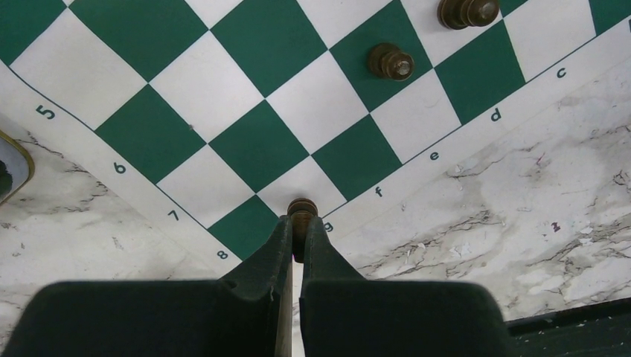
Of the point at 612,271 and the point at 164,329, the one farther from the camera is the point at 612,271.
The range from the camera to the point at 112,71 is 5.5 inches.
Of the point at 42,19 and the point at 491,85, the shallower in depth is the point at 42,19.
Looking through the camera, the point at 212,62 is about 5.6 inches away.
